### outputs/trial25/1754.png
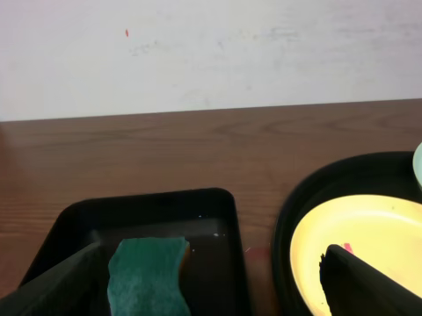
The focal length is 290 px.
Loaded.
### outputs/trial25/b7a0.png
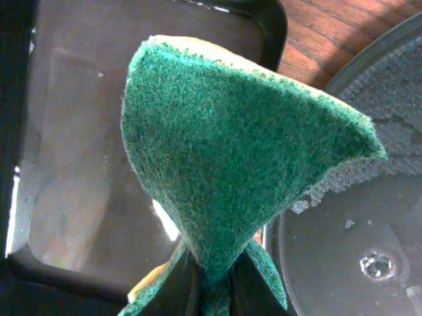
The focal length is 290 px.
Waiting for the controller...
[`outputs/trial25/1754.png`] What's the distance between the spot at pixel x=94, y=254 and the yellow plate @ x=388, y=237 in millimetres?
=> 300 millimetres
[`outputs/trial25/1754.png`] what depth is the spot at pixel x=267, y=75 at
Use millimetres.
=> 570 millimetres
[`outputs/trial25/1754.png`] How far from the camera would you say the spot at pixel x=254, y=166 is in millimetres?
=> 426 millimetres
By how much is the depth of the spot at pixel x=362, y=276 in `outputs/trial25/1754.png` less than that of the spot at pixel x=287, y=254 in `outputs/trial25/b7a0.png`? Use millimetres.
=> 169 millimetres
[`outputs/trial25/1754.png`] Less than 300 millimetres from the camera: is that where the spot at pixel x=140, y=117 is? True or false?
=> false
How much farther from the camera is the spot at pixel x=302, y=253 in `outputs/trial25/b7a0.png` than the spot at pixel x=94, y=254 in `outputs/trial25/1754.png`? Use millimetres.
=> 151 millimetres
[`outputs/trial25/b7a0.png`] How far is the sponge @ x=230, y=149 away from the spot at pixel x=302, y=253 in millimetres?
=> 200 millimetres
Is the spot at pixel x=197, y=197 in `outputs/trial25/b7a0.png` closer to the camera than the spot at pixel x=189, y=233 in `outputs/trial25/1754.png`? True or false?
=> true
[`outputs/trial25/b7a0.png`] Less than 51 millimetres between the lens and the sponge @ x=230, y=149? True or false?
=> false
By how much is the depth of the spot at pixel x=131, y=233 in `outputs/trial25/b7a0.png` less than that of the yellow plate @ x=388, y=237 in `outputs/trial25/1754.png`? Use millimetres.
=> 41 millimetres
